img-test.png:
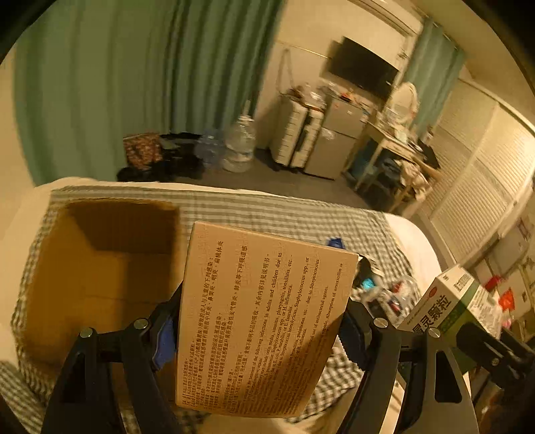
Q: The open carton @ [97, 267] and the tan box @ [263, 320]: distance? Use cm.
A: 39.4
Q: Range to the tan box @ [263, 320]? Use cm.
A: 8.1
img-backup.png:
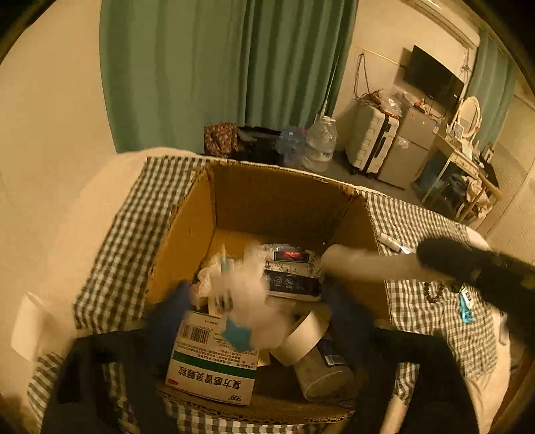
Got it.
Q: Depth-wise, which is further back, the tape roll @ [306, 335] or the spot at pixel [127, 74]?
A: spot at pixel [127, 74]
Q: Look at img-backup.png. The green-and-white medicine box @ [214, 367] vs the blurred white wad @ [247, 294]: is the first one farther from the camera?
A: No
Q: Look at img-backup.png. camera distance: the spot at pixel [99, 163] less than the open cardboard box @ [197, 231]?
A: No
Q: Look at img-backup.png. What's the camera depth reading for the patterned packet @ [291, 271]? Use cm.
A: 27.0
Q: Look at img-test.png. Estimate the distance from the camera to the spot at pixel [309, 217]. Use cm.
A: 54.1
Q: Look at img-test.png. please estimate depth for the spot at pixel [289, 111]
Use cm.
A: 145.4
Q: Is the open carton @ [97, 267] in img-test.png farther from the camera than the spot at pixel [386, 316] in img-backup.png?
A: Yes
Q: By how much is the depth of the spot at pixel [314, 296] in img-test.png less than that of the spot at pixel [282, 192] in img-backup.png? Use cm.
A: 19.7
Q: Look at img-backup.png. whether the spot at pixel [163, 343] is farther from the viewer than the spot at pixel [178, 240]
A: No
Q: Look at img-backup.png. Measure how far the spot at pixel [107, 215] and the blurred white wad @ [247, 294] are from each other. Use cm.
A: 33.7
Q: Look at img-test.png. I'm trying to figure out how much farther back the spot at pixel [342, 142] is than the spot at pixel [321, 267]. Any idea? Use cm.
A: 152.1
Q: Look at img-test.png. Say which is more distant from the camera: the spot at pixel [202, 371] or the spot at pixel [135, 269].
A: spot at pixel [135, 269]
